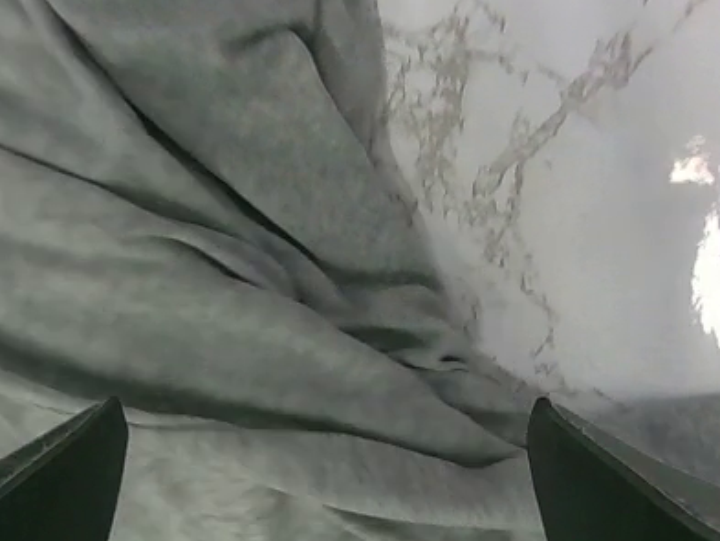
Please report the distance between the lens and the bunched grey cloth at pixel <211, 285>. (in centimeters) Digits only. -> 19.2
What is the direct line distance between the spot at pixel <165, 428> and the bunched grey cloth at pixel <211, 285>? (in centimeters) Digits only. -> 4.1
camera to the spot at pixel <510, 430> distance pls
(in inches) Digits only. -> 8.6
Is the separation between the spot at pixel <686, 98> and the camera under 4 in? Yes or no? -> No
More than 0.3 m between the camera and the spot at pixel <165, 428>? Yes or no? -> No
